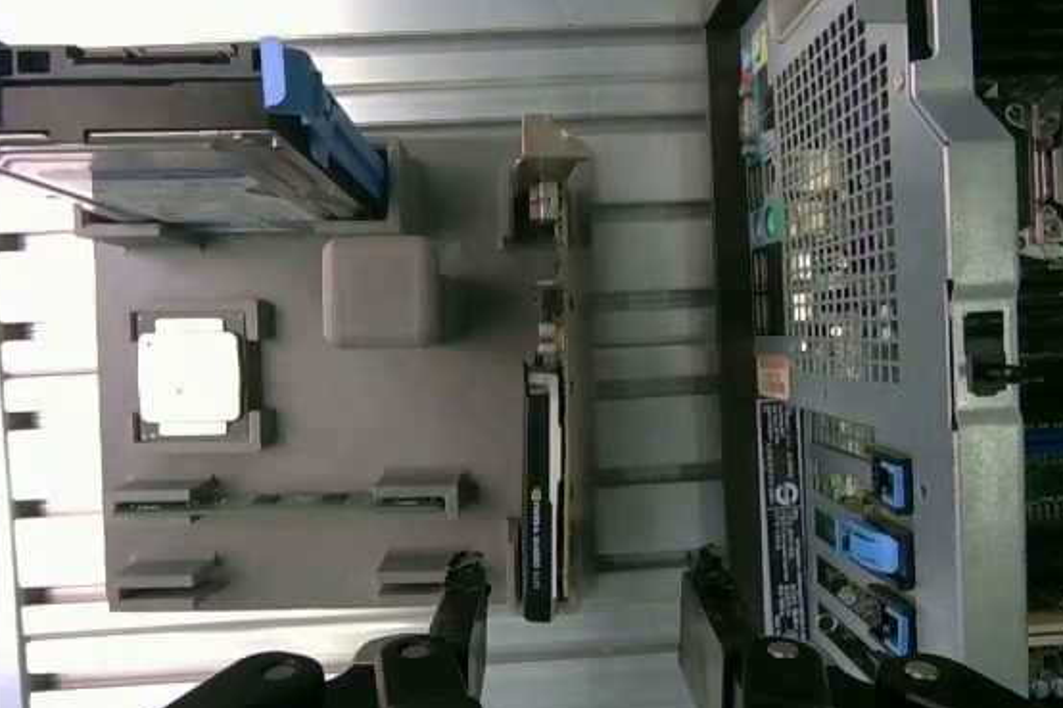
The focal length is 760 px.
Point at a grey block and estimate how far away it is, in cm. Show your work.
Position in the image: (380, 279)
Edge pixels: (323, 292), (440, 292)
Size in the image = 440 - 323 = 117 px
Physical size ≈ 3.0 cm
Distance from the camera = focal length · physical size / size in the image = 760 · 3.0 / 117 = 19.5 cm
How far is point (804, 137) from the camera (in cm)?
26.3
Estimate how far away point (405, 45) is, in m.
0.337
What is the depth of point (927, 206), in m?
0.184
